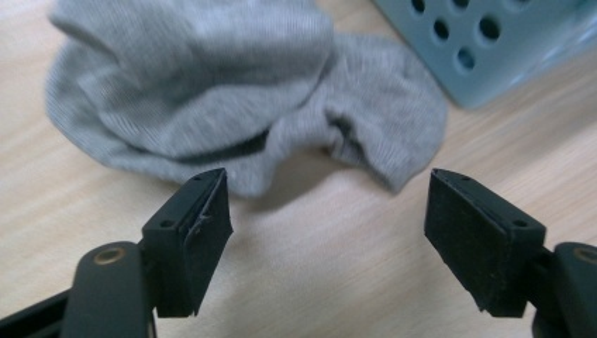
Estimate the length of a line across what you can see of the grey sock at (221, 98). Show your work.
Physical span ≈ 14.9 cm
Edges: (45, 98), (444, 98)
Apparent span = 444 − 45 = 399 px
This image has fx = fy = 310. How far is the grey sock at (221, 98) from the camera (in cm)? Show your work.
Depth = focal length × physical span / apparent span = 310 × 14.9 / 399 = 11.6 cm
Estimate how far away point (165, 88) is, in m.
0.103
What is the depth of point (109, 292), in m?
0.053
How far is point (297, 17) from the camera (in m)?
0.103
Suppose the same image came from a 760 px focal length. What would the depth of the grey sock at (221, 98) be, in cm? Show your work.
Depth = focal length × physical span / apparent span = 760 × 14.9 / 399 = 28.4 cm
